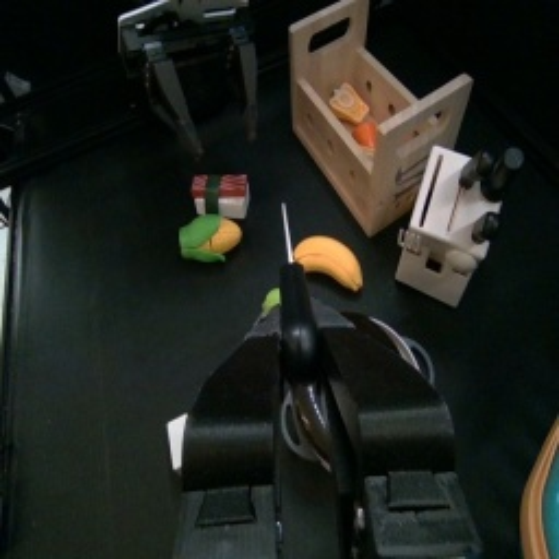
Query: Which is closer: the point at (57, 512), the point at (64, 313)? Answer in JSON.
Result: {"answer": "point at (57, 512)"}
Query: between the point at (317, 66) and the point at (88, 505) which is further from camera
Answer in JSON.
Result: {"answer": "point at (317, 66)"}
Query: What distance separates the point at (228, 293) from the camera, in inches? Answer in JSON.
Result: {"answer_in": 18.1}
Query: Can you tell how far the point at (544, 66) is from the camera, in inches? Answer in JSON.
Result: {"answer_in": 19.1}
